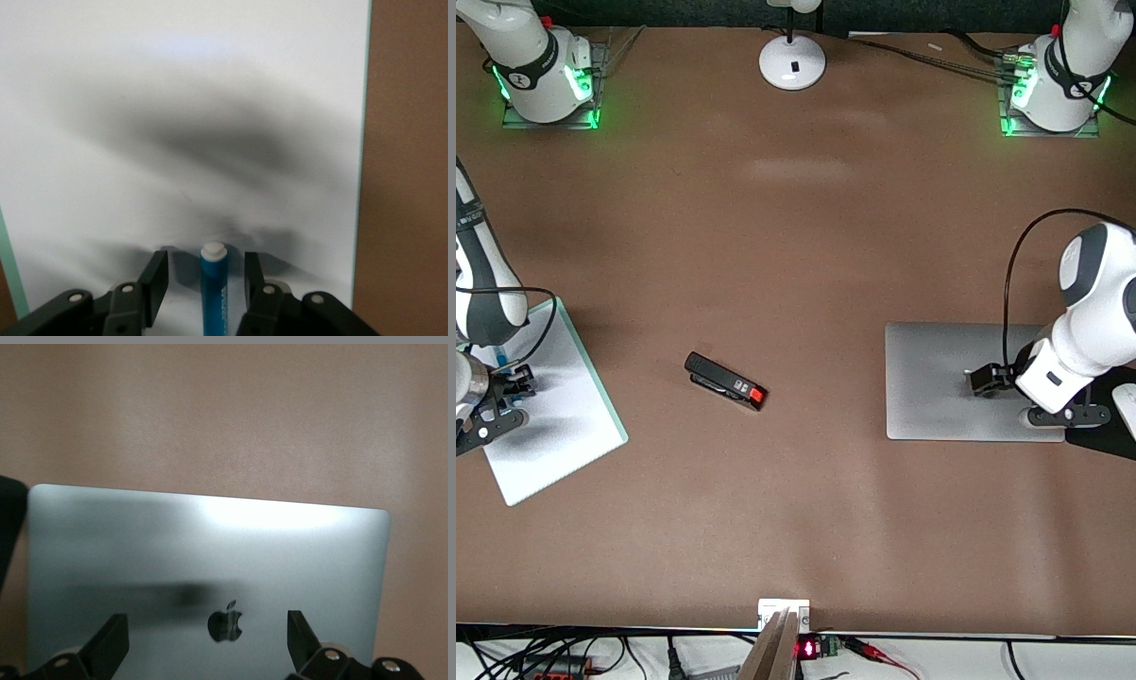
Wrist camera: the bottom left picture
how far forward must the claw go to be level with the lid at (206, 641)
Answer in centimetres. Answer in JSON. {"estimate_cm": 6.4}
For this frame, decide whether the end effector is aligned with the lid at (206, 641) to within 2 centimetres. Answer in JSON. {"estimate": false}
